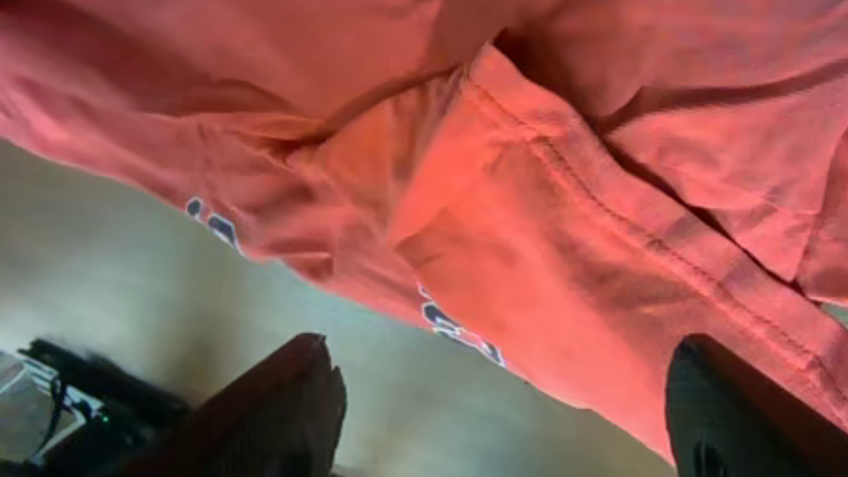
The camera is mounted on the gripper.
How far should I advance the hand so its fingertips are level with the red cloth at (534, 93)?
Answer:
93 mm
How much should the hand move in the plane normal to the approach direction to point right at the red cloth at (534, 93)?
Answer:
right: 8 mm, then up: 31 mm
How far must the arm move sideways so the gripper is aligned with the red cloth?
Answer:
right: 8 mm
